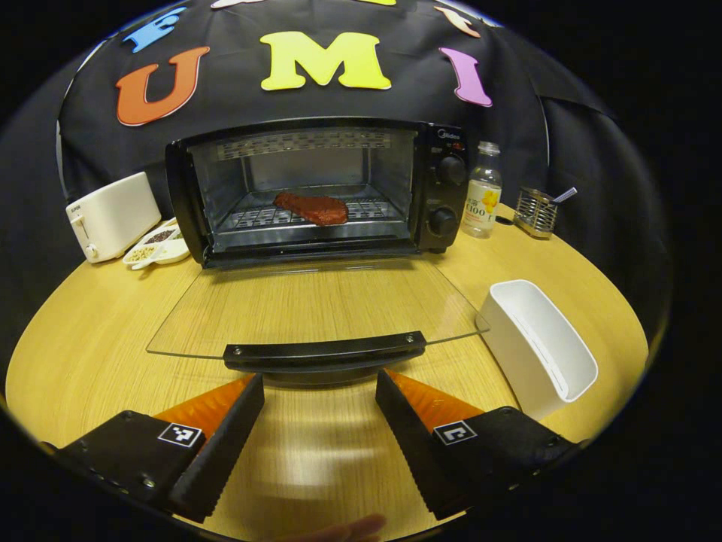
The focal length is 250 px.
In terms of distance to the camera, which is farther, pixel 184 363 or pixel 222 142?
pixel 222 142

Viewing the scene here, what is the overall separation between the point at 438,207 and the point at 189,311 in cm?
30.2

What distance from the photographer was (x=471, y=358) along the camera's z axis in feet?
0.59

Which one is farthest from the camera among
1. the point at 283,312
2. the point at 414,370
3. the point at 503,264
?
the point at 503,264

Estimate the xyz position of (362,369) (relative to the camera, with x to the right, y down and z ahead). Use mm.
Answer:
(3, 73, 145)

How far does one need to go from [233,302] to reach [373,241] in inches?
6.95

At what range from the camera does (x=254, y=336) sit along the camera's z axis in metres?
0.19

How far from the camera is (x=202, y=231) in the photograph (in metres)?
0.23

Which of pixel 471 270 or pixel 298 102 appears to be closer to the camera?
pixel 471 270

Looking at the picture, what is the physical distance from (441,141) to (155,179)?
634 millimetres

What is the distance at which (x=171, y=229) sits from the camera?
360 millimetres

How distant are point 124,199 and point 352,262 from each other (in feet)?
1.53

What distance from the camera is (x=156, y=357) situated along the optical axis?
5.78 inches

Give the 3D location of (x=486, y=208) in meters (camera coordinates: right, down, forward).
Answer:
(0.205, -0.112, 0.336)

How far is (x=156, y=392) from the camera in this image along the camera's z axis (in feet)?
0.38

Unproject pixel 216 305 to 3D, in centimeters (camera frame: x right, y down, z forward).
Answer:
(-15.0, 4.1, 21.8)

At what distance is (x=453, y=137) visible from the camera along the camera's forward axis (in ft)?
0.67

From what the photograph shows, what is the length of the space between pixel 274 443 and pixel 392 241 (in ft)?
0.84

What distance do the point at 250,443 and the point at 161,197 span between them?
0.64m

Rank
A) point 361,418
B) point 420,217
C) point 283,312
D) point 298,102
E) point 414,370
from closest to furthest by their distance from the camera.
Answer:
1. point 361,418
2. point 414,370
3. point 283,312
4. point 420,217
5. point 298,102

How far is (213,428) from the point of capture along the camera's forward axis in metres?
0.07

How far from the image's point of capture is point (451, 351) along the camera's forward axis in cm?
18.8
